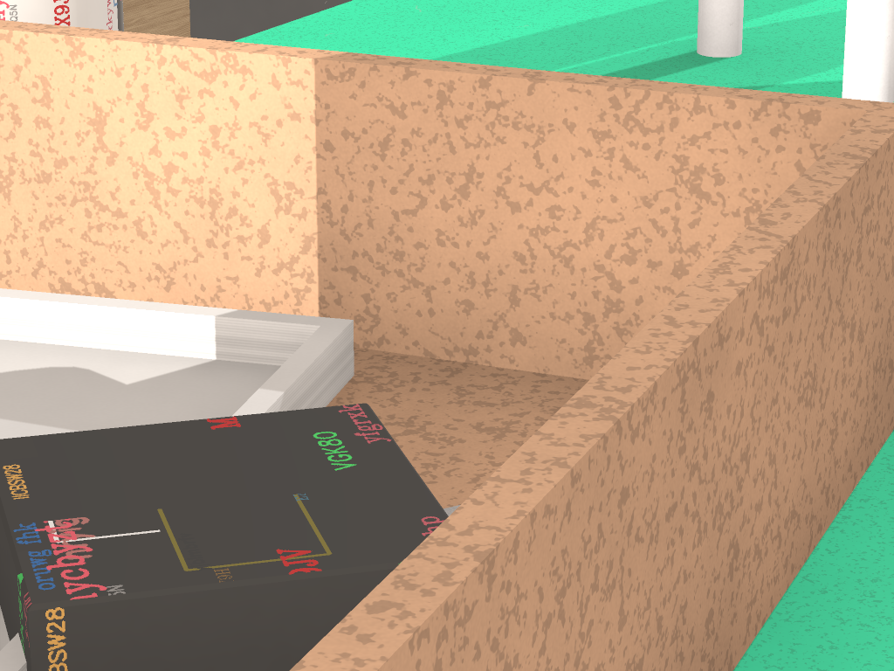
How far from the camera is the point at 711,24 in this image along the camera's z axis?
94.0 centimetres

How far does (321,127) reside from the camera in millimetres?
608

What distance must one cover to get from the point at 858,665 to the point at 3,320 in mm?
248

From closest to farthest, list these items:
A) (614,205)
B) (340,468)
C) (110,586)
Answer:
(110,586) < (340,468) < (614,205)

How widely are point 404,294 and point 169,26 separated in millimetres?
3835

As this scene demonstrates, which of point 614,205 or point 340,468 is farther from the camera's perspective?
point 614,205

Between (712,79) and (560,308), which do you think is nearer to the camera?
(560,308)

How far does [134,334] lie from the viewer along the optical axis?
0.61 meters

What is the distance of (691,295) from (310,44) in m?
0.55

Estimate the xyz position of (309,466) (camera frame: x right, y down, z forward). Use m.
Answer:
(-0.026, 0.025, 0.475)

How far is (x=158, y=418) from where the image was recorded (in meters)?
0.57

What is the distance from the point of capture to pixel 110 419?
0.57 metres

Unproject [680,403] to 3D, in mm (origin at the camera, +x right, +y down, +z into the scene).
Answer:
(38, 11, 407)

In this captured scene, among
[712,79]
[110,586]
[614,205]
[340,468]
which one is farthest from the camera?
[712,79]

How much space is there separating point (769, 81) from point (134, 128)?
1.119 feet

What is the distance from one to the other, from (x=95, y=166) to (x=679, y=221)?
0.506ft

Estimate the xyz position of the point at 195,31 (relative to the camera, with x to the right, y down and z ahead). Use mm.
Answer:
(-209, -253, 2087)

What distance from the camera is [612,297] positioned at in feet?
1.94

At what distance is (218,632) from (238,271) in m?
0.21

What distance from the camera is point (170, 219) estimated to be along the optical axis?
633mm

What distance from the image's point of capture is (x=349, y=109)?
60.4cm

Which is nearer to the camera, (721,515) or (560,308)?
(721,515)

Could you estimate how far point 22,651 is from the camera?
0.43 m
